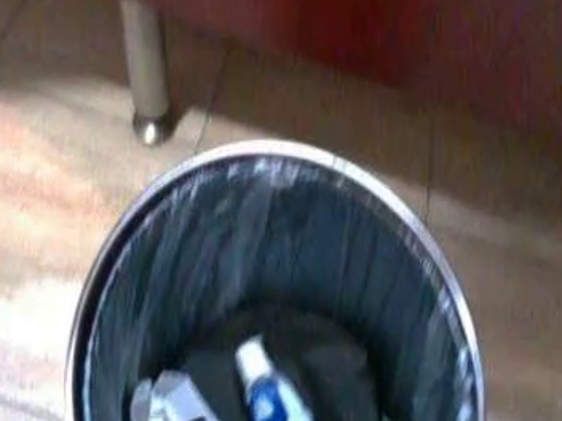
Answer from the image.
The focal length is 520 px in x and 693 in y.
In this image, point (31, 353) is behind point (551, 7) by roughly 13.9 cm.
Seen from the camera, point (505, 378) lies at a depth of 62.6 cm.
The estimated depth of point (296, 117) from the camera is 74.6 cm.
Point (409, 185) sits 72.4 cm from the camera.
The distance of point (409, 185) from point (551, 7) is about 31.5 cm.
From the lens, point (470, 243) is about 69.7 cm away.
